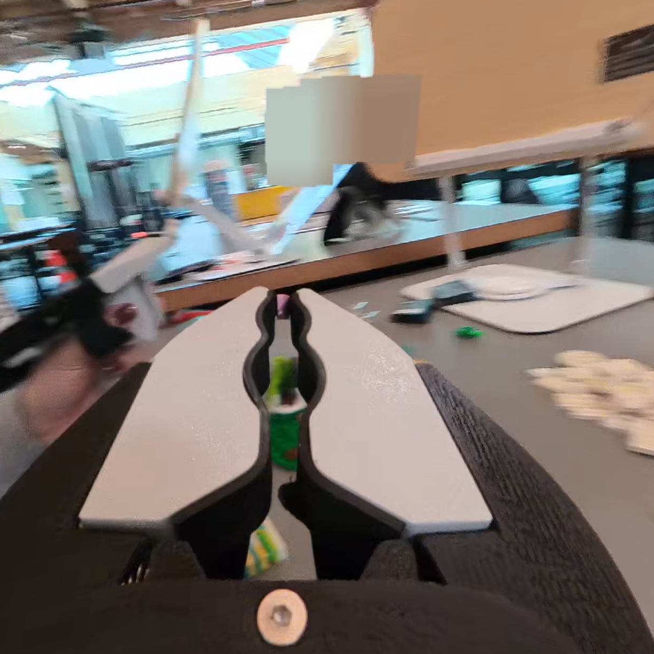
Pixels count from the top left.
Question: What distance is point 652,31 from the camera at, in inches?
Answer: Depth: 15.5 inches.

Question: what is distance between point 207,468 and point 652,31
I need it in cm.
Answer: It's about 51.6 centimeters.

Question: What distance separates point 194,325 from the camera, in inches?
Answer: The camera is 4.1 inches from point 194,325.

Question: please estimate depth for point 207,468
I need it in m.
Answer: That's 0.070 meters.

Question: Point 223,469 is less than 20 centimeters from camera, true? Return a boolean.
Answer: true

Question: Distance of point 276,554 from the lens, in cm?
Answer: Estimated at 20.8 centimeters.

